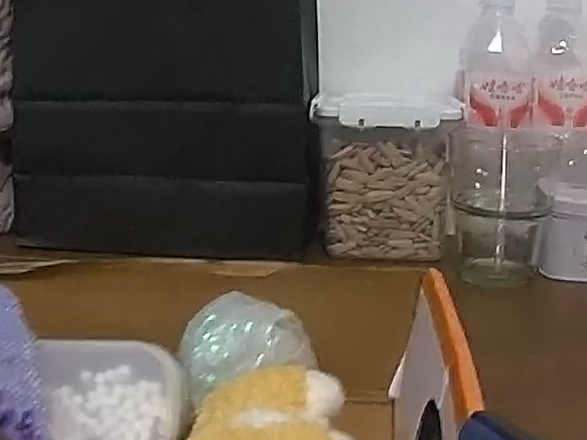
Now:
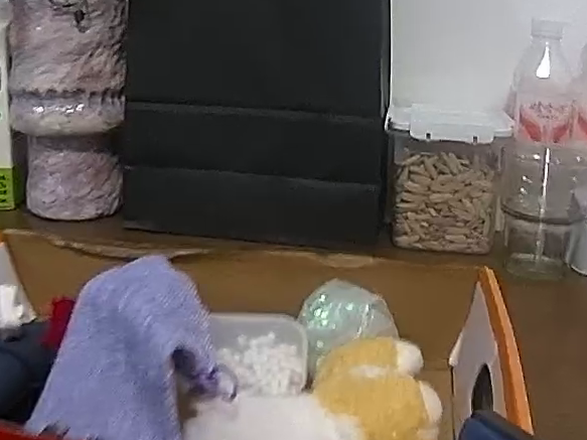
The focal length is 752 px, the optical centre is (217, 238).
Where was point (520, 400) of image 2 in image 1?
out of view
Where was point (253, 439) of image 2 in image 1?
out of view
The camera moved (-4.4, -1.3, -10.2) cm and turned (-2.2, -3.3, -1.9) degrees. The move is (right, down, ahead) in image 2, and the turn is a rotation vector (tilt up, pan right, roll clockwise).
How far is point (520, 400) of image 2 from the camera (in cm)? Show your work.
Match in image 1: out of view, so can't triangulate
Depth: about 28.0 cm
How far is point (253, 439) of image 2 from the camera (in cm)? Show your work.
Match in image 1: out of view, so can't triangulate
Depth: about 31.0 cm
